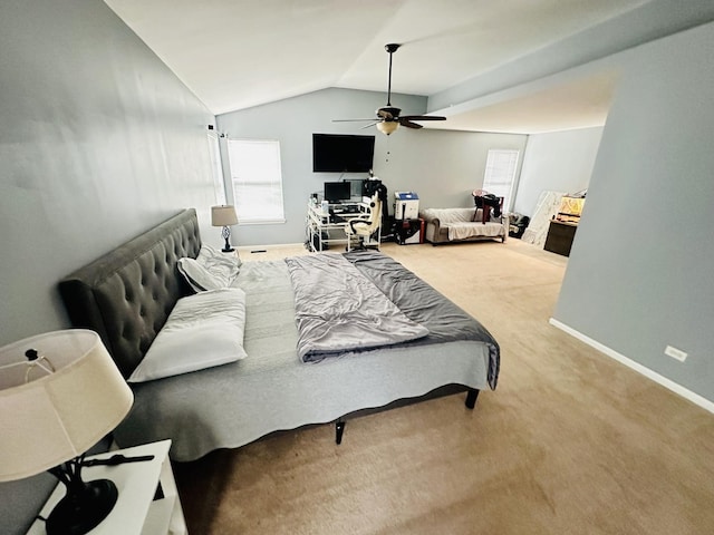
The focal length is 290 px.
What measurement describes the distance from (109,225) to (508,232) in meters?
7.06

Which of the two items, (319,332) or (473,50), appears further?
(473,50)

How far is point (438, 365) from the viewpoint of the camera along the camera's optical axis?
1.77 meters

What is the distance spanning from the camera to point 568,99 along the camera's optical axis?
3318 mm

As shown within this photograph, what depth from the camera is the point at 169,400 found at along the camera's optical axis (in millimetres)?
1336

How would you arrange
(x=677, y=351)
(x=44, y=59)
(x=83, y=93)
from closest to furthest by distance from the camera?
1. (x=44, y=59)
2. (x=83, y=93)
3. (x=677, y=351)

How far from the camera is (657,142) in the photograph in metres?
2.23

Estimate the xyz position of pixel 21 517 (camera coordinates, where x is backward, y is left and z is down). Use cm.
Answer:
(-80, 93, 69)

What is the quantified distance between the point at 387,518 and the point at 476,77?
17.0 ft

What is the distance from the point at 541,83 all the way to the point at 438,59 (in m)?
1.28

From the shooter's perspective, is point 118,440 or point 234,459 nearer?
point 118,440

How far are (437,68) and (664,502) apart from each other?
4678mm

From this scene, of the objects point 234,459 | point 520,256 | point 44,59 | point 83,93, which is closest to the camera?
point 44,59

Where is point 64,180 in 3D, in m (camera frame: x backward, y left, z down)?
(-1.11, 1.12, -0.34)

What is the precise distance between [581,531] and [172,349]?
6.89 feet

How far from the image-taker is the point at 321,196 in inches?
214

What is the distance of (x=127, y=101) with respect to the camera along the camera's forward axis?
5.44 feet

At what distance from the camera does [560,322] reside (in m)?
3.08

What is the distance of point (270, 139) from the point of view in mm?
5016

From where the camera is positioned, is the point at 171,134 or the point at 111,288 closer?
the point at 111,288

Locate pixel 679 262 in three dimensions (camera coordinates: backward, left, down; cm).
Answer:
(-217, -243, -4)

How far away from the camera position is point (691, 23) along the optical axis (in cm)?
211

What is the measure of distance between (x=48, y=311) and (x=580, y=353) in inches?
142
